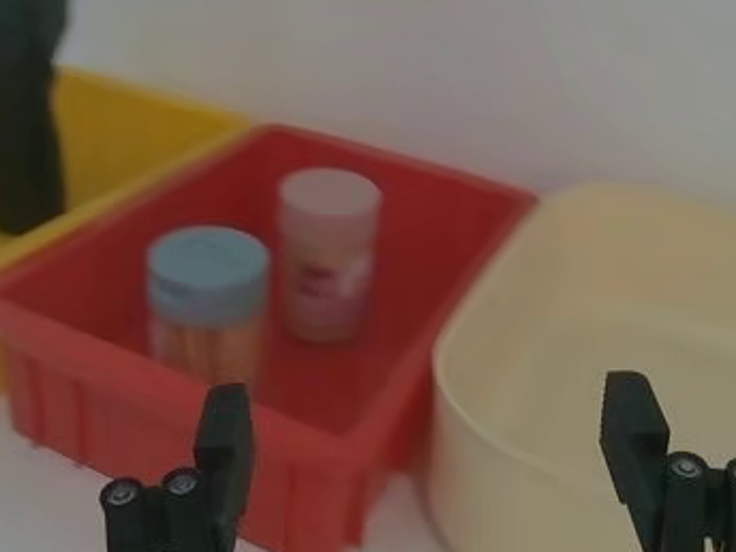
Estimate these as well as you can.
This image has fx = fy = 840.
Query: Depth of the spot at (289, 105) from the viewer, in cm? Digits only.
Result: 59.2
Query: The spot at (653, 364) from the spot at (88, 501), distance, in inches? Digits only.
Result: 11.1
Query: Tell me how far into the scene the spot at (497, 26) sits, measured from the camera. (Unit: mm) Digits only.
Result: 502
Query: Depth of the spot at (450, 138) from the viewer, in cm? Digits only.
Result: 55.0
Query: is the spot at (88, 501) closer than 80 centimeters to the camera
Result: yep
